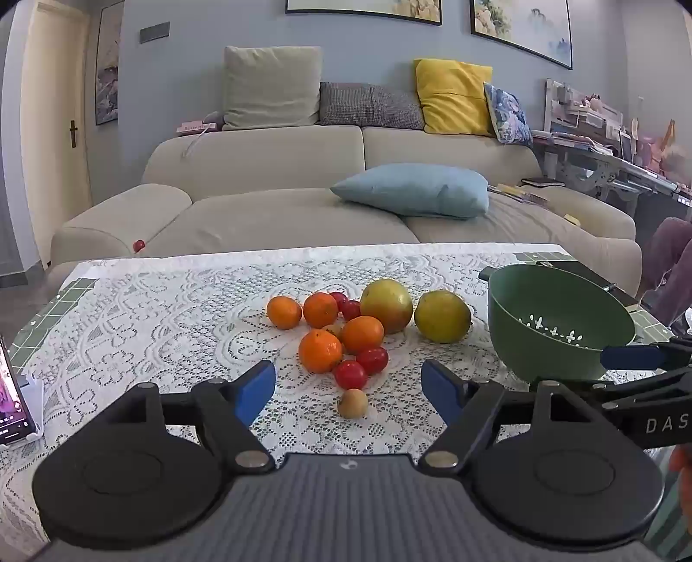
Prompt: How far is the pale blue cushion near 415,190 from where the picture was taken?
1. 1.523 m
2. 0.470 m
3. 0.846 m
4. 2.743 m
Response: 3

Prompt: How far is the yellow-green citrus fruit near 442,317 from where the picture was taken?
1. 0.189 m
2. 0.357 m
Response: 2

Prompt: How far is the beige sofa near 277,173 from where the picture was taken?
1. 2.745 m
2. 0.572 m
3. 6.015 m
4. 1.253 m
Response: 4

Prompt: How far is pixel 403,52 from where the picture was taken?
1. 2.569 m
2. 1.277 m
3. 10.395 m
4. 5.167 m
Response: 2

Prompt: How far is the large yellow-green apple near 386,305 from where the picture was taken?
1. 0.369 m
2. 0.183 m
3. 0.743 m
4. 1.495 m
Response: 1

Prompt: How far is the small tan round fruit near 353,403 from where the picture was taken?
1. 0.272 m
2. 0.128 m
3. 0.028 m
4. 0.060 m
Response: 1

